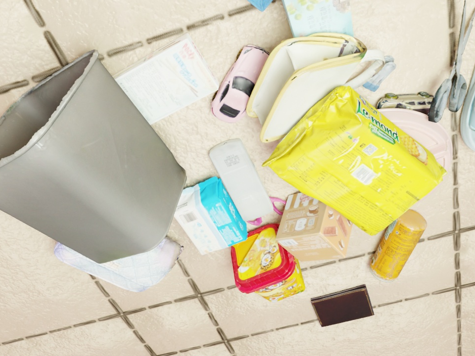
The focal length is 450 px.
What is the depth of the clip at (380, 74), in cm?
66.2
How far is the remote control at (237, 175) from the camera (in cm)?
75.4
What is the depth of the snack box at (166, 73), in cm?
64.9
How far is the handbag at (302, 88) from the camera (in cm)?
62.1
